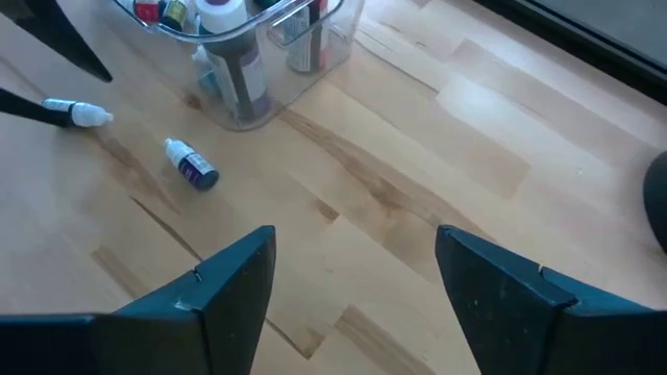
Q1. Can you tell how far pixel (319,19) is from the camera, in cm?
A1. 24.6

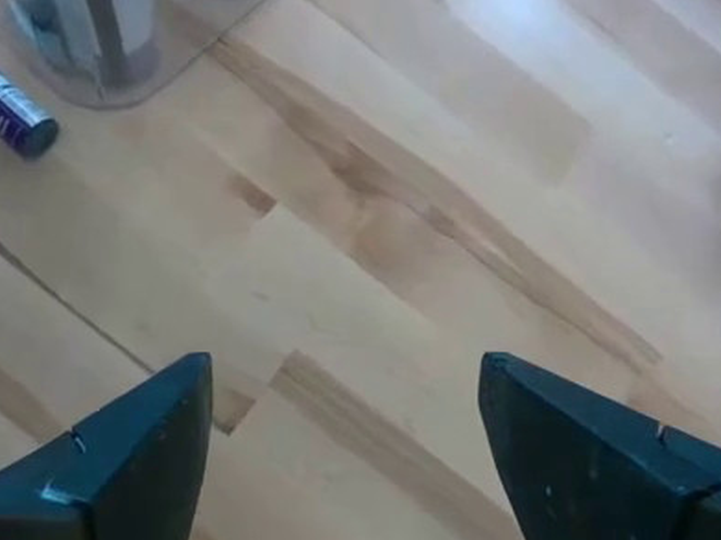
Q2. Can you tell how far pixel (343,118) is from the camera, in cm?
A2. 27.2

